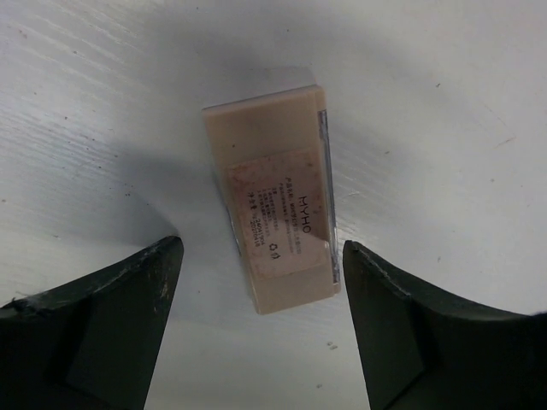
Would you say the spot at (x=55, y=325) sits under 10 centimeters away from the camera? Yes
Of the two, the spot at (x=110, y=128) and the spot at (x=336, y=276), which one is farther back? The spot at (x=336, y=276)
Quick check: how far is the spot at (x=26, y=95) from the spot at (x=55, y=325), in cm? Approx. 8.7 centimeters
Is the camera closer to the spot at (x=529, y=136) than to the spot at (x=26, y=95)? No
